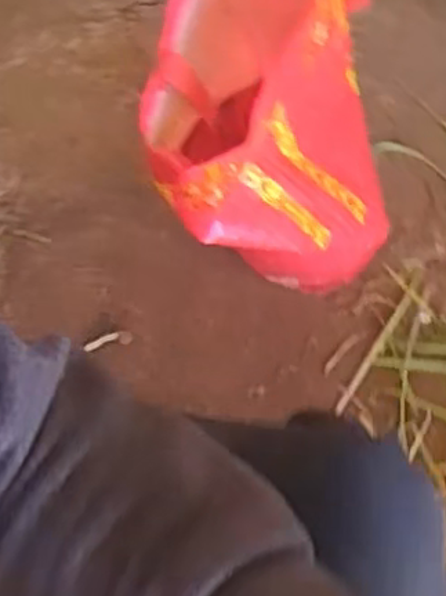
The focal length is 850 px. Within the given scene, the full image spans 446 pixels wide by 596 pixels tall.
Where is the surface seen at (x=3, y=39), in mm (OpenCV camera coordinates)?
(-319, -377, 1252)

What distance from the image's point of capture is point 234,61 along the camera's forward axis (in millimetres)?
910

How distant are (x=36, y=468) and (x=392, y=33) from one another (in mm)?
1043

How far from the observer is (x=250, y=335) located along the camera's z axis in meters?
1.006

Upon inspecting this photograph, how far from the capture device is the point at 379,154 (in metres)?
1.115

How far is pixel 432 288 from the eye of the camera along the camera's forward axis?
1.022 meters

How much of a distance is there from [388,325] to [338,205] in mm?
156

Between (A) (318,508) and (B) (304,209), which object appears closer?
(A) (318,508)

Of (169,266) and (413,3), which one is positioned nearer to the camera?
(169,266)

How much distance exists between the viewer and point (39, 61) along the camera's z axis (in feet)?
4.054

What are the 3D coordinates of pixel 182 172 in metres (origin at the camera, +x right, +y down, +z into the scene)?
(-0.032, -0.102, 0.696)

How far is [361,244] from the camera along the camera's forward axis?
3.161ft

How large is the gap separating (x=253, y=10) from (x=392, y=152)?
1.119 feet

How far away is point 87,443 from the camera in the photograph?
403 millimetres

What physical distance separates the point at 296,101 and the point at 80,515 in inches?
26.19

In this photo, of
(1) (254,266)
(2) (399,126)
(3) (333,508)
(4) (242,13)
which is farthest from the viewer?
(2) (399,126)

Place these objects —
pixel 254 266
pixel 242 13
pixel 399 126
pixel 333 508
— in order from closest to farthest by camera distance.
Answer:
pixel 333 508, pixel 242 13, pixel 254 266, pixel 399 126

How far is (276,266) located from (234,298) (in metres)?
0.063

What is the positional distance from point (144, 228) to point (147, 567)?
0.750m

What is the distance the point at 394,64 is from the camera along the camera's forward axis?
123.9 cm

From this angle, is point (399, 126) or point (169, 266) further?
point (399, 126)

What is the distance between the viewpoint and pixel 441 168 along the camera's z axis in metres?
1.130

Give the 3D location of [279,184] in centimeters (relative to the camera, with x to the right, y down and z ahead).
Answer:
(5.8, -11.5, 86.7)
